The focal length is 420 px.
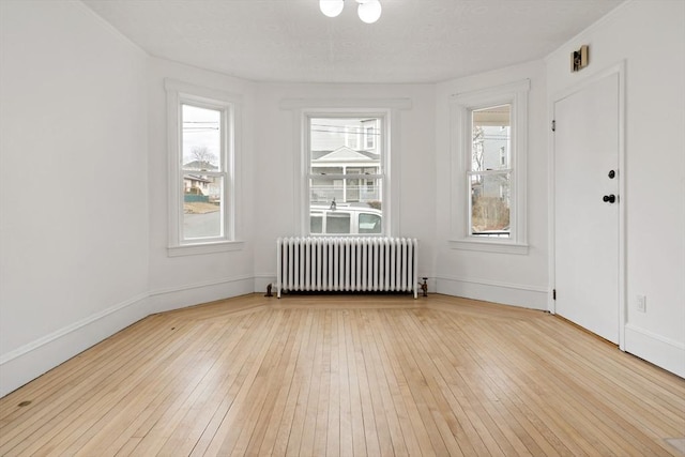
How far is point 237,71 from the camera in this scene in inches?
186

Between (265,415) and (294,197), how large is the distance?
11.0ft

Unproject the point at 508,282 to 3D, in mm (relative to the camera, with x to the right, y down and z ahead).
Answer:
(1838, 591, 4668)

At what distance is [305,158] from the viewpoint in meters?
5.29

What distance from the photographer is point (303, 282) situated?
5.01 meters

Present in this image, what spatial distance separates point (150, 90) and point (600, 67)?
163 inches

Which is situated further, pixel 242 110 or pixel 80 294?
pixel 242 110

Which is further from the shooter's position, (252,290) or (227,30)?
(252,290)

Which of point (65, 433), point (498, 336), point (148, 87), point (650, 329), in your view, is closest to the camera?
point (65, 433)

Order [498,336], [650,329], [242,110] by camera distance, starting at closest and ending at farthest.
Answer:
[650,329]
[498,336]
[242,110]

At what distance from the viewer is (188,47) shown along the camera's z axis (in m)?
4.03

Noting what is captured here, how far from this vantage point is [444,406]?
7.41 feet

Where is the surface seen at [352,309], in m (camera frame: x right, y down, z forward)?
(0.11, 0.86, 4.46)

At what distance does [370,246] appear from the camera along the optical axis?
4945 mm

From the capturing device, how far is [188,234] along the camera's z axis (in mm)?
4699

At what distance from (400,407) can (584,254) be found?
2.43 metres

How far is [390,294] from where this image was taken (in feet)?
16.9

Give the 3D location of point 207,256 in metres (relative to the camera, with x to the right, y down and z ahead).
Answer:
(-1.53, 0.31, 4.77)

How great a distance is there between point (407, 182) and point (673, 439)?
3711 millimetres

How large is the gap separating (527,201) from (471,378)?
99.7 inches

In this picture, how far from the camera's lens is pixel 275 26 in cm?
356

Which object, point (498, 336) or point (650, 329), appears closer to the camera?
point (650, 329)

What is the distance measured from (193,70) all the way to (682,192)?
448 cm
